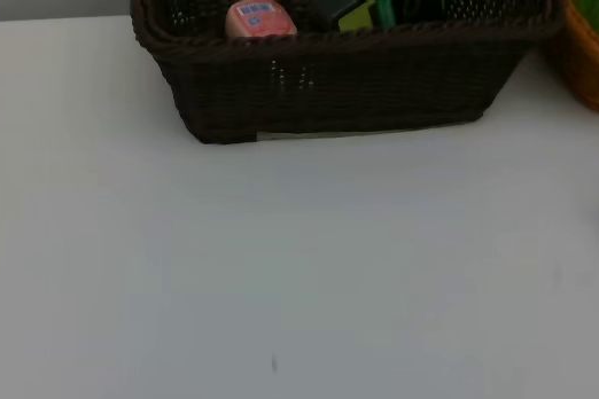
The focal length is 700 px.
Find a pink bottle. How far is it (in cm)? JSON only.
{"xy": [256, 20], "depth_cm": 55.6}
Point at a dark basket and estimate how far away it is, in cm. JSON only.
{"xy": [337, 87], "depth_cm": 50.8}
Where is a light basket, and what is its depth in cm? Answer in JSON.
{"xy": [591, 59], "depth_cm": 54.4}
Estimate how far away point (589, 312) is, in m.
0.457
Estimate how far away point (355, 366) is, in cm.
43.2
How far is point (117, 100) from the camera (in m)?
0.578
